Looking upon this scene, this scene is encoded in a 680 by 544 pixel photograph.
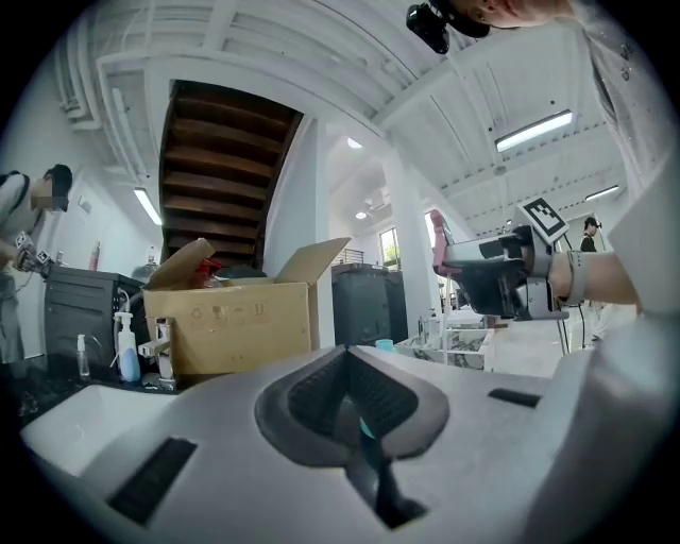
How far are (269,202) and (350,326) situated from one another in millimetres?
1546

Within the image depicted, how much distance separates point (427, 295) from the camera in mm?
1163

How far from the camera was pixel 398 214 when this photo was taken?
4.711 feet

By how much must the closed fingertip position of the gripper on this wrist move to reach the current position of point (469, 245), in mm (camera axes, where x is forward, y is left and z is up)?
(50, -141, 80)

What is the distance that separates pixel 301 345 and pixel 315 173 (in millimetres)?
1053

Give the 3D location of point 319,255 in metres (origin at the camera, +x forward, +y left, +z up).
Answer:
(0.714, 0.106, 0.059)

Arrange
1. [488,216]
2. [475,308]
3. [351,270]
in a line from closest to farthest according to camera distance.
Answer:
1. [475,308]
2. [351,270]
3. [488,216]

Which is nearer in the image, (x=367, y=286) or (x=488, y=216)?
(x=367, y=286)

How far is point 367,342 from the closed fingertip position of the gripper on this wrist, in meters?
1.048

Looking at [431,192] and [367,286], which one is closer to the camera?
[367,286]

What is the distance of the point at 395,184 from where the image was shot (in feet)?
4.852

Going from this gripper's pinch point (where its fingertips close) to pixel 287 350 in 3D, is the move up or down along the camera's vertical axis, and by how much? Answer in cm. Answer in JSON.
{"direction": "down", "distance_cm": 21.8}

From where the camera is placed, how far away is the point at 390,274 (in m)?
1.602

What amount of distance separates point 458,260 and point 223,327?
54.9 cm

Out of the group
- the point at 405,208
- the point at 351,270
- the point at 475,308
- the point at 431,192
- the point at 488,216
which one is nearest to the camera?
the point at 475,308

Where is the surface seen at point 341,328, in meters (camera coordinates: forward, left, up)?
(1.043, 0.008, -0.408)

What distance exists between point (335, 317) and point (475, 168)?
302.8cm

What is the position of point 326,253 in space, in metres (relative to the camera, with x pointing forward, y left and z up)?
(0.676, 0.068, 0.065)

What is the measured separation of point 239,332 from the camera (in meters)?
0.403

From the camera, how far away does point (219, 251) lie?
179.4 cm

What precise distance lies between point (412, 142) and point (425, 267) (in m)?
1.671

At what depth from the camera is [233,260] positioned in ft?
6.630

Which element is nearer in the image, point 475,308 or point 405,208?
point 475,308

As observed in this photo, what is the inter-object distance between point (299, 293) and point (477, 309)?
1.554ft

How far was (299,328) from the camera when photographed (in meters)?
0.513

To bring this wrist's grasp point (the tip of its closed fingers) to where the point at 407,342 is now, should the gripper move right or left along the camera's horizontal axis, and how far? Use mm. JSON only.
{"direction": "right", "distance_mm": 360}

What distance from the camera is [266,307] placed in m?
0.452
